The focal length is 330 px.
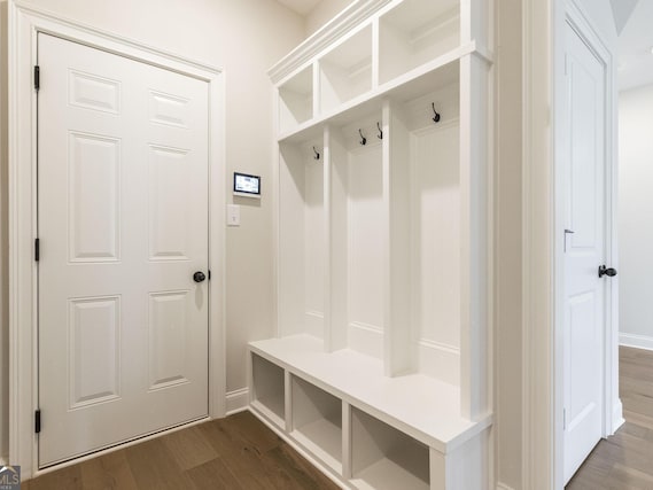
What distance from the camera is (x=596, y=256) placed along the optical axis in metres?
1.85

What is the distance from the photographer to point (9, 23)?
4.80ft

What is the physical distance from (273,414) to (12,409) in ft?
4.25

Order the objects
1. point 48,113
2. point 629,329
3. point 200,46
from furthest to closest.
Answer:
point 629,329
point 200,46
point 48,113

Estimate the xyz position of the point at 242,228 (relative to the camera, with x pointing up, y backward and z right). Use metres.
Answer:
(0.11, -2.23, -0.57)

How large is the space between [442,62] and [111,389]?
226 cm

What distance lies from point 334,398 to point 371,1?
2.23 m

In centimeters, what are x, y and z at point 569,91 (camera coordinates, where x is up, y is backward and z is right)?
(72, -161, 114)

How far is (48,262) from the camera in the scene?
1.58 m

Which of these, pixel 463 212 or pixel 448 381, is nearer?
pixel 463 212

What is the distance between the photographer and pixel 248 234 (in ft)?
7.40

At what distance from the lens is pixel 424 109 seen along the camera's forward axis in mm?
1705

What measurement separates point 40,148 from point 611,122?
3045 millimetres

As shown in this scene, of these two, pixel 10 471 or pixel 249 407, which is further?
pixel 249 407

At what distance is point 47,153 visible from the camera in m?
1.57

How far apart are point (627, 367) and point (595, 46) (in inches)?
108

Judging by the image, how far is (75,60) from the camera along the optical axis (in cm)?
165

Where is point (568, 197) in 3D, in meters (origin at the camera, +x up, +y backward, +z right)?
(0.22, -1.60, 1.12)

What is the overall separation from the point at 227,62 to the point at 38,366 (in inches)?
79.6

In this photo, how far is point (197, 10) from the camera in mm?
2040

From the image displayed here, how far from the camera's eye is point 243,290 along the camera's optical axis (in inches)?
88.0

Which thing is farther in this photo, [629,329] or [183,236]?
[629,329]

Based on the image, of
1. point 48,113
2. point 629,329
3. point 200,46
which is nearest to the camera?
point 48,113
